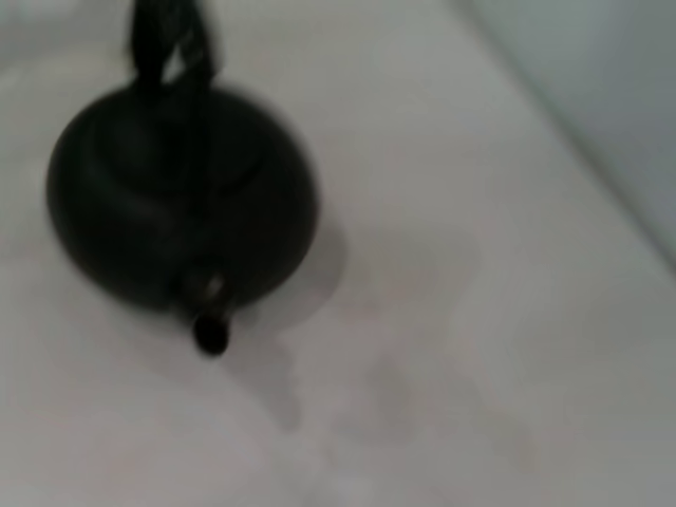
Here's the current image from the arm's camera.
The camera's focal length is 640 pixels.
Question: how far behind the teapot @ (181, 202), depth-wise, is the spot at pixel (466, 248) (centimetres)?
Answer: 11.6 centimetres

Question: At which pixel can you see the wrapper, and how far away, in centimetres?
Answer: no wrapper in this image

